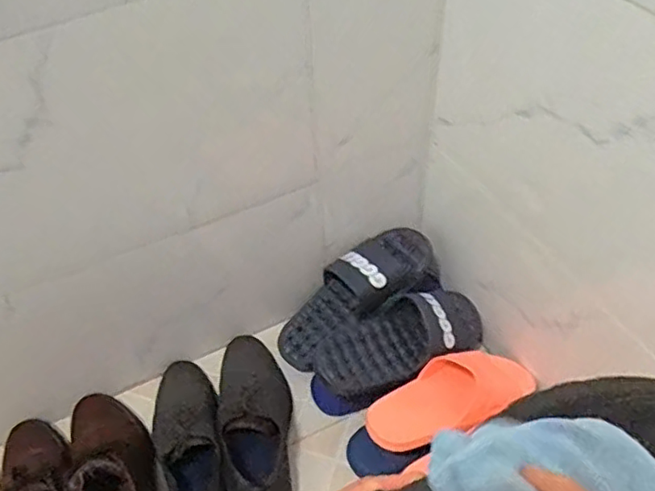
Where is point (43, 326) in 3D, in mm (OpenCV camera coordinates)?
(-358, 102, 751)

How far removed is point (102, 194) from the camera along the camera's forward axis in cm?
67.8

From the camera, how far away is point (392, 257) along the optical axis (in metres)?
0.91

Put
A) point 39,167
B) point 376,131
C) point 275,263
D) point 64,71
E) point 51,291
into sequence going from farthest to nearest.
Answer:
point 275,263 > point 376,131 > point 51,291 > point 39,167 > point 64,71

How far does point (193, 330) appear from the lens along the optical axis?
0.90 metres

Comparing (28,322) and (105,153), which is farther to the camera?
(28,322)

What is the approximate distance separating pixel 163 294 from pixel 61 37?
38.8cm

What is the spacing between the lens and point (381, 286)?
34.30 inches

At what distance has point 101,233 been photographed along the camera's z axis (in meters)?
0.71

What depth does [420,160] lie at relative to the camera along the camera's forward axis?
86.8cm

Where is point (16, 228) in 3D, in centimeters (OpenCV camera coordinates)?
(-33.6, -1.9, 64.1)

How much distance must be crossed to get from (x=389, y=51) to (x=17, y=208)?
0.46 m

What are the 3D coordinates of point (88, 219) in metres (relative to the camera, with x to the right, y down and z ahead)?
(-0.275, -0.030, 0.688)

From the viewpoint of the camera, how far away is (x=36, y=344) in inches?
30.39

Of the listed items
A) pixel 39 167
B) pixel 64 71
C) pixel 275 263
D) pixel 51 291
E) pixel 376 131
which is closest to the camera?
pixel 64 71

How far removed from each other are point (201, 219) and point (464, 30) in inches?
15.31

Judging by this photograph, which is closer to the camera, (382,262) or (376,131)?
(376,131)

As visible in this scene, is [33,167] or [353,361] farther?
[353,361]

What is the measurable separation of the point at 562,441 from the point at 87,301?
2.007 feet

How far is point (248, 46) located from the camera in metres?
0.66

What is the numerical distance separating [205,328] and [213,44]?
438mm

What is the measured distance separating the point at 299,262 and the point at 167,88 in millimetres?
353

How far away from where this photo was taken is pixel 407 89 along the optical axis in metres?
0.78
